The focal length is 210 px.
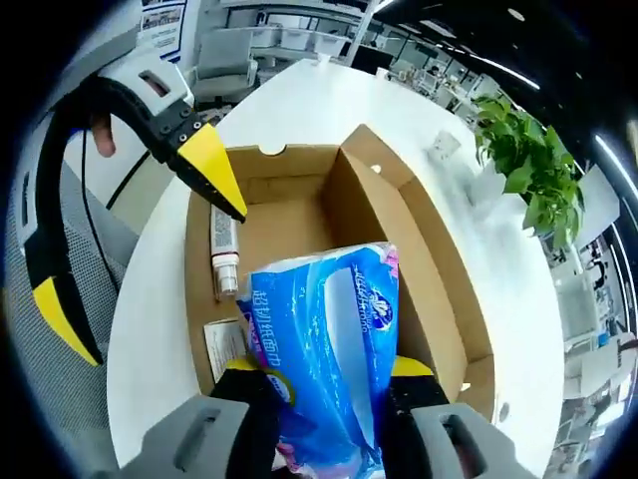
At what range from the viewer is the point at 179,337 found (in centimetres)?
16.0

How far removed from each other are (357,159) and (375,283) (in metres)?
0.20

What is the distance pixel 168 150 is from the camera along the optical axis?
6.2cm

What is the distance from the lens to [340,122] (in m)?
0.43

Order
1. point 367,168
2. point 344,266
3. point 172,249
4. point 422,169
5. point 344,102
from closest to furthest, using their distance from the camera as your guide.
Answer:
point 344,266 → point 172,249 → point 367,168 → point 422,169 → point 344,102

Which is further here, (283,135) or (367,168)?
(283,135)

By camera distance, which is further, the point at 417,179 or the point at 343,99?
the point at 343,99

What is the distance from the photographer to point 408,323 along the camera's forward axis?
0.15m

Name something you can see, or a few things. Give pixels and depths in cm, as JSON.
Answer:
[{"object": "open box", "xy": [439, 249], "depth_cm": 27.5}, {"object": "soft blue pack", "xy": [325, 339], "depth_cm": 7.4}]

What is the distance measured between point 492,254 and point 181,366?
56.6 centimetres

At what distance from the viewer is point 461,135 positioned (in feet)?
2.65

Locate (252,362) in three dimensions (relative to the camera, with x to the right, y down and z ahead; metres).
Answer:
(-0.034, 0.047, 0.081)

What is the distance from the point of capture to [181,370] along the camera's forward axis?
146mm

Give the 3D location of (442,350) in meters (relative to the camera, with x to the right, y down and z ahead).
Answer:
(0.099, 0.083, 0.154)

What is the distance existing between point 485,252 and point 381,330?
1.382 ft

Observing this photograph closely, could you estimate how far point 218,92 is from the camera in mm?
1072

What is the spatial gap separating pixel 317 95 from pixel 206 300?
2.061ft

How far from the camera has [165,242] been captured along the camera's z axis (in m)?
0.20
